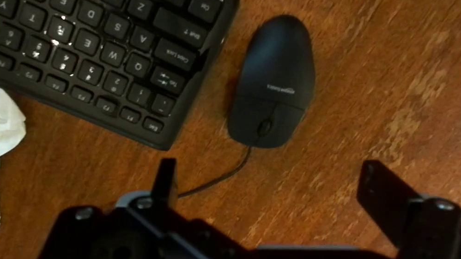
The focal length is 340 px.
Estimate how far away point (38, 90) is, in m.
0.245
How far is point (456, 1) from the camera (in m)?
0.269
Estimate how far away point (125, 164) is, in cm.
30.0
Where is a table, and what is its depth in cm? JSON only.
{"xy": [435, 50], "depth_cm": 28.4}
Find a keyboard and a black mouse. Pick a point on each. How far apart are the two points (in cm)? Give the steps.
Keyboard: pixel (89, 36), depth ≈ 23.5 cm
Black mouse: pixel (274, 82), depth ≈ 24.9 cm
Gap across the image ≈ 13.4 cm
Depth gap = 24.9 − 23.5 = 1.4 cm
Distance = √(gap across the image² + depth gap²) = √(13.4² + 1.4²) = 13.5 cm
